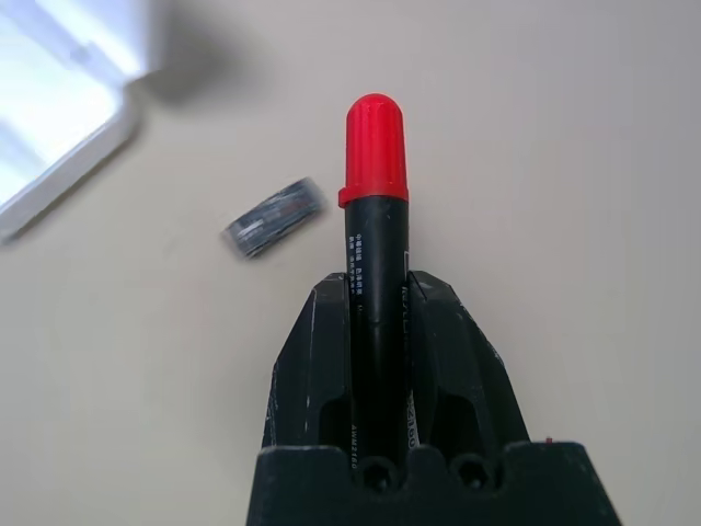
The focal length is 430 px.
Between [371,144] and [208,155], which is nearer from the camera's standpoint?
[371,144]

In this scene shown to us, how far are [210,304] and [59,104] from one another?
104mm

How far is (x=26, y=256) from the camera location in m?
0.170

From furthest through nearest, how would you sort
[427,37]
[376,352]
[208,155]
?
[427,37] > [208,155] > [376,352]

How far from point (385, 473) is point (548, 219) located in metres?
0.212

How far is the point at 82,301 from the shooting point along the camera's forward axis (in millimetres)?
172

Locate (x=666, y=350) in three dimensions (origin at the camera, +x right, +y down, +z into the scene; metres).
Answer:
(0.184, 0.050, 0.244)

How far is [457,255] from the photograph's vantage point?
8.63 inches

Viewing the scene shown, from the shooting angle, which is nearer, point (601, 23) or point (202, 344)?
point (202, 344)

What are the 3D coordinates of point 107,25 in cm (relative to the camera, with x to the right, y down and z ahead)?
(-9.0, -9.0, 16.3)

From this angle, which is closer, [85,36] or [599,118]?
[85,36]

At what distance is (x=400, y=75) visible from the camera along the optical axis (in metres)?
0.229

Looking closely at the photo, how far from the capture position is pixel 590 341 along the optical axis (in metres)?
0.231

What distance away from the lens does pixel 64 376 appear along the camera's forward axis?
0.166 metres

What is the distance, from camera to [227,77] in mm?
206

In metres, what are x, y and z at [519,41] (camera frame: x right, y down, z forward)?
(0.104, -0.132, 0.254)

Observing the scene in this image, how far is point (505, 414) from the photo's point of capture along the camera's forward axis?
0.247 ft

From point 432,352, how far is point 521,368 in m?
0.154

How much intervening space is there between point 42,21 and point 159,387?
0.158 meters

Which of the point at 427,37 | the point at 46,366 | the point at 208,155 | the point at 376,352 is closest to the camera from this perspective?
the point at 376,352

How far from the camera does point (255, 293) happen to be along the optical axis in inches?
7.52

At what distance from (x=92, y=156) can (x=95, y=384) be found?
0.094m

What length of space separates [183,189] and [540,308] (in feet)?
0.613
